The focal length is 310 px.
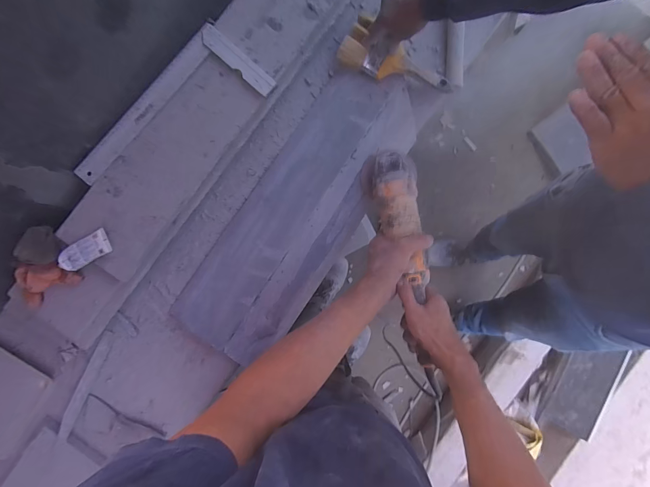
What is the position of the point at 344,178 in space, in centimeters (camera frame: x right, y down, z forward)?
(4.0, -12.9, 62.1)

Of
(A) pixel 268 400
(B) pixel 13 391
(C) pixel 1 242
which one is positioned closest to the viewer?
(A) pixel 268 400

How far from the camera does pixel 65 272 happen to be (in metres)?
0.554

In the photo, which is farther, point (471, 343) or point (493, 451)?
point (471, 343)

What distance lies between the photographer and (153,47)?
1.717 ft

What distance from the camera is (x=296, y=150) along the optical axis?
635 millimetres

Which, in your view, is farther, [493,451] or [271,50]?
[271,50]

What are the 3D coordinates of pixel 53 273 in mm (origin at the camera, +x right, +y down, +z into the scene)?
(-481, 53, 549)

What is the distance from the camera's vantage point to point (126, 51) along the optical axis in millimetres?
498

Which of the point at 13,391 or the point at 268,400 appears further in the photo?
the point at 13,391

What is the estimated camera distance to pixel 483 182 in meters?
1.416

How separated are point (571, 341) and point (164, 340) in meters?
0.844

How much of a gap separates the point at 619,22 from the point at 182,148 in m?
1.506

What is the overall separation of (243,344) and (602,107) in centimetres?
62.7

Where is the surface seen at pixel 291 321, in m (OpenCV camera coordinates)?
(-0.067, 0.156, 0.618)

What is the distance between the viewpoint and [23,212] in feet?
1.744

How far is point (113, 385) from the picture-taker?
0.640 meters

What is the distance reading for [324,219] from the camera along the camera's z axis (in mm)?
616

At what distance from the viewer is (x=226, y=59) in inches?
21.77

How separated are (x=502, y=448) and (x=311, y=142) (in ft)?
1.869

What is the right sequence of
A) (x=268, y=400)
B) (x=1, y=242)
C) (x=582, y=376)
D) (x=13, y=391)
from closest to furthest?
1. (x=268, y=400)
2. (x=1, y=242)
3. (x=13, y=391)
4. (x=582, y=376)

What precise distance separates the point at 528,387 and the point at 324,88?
4.556ft

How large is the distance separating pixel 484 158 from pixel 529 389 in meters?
1.005
